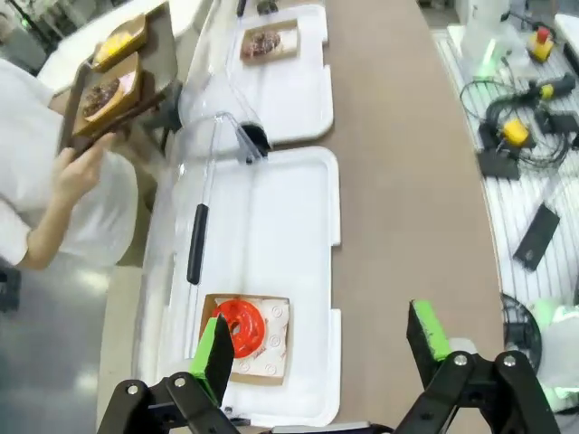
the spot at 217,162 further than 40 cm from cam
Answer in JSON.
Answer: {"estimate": true}
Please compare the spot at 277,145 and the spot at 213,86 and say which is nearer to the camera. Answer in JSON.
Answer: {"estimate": "spot at 213,86"}
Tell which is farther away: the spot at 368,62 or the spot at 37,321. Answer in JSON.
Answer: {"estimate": "spot at 37,321"}
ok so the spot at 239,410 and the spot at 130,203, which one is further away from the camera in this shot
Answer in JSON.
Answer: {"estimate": "spot at 130,203"}
